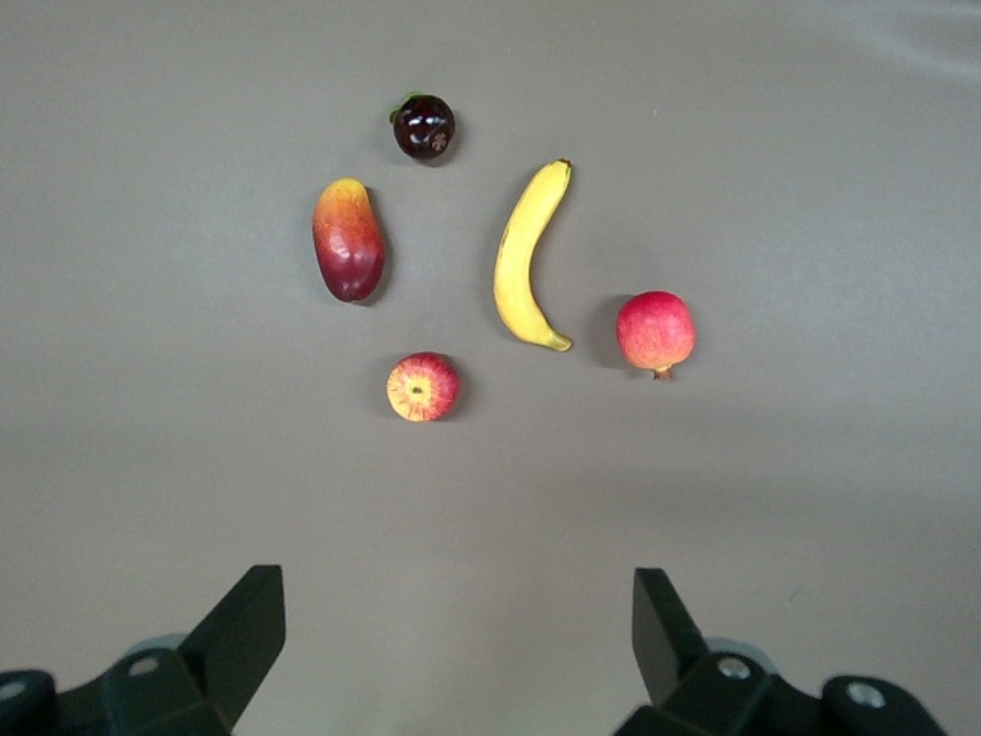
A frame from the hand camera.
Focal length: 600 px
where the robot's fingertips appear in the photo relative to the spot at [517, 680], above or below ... above
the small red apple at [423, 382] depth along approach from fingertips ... 42.0 centimeters
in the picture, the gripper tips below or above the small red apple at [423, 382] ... below
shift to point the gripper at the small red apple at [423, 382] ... left 6.0 centimeters and up 1.8 centimeters
